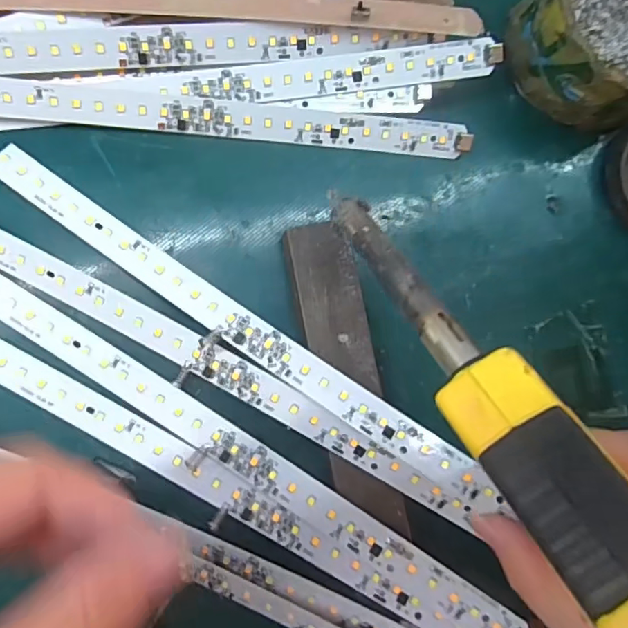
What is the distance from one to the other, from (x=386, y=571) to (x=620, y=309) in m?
0.183

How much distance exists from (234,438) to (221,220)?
0.337 ft

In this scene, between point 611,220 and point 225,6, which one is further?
point 611,220

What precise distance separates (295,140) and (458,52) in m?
0.089

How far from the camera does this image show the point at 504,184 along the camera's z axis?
0.287 metres

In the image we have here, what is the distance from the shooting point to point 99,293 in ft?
0.766

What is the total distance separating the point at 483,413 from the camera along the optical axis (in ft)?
0.501

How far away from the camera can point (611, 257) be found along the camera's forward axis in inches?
11.49

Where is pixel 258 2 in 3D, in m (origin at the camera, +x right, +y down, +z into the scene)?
(-0.027, -0.147, 0.247)

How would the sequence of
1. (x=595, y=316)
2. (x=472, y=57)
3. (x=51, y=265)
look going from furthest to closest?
(x=595, y=316)
(x=472, y=57)
(x=51, y=265)

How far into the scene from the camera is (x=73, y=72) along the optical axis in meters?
0.242

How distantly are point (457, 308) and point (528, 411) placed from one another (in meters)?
0.132

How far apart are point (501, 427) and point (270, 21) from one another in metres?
0.207

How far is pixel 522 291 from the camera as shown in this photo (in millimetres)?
283

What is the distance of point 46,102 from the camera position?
9.20 inches

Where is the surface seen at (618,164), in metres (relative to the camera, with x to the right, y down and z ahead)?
(0.158, -0.078, 0.288)

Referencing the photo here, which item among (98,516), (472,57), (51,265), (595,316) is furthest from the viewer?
(595,316)

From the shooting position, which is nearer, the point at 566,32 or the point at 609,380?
the point at 566,32

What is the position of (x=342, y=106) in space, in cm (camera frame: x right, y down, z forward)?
(1.3, -10.3, 26.3)

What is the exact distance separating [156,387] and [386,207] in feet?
0.472

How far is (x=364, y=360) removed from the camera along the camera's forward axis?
0.813 ft

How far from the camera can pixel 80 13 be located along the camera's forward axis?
9.32 inches

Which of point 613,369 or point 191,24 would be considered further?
point 613,369
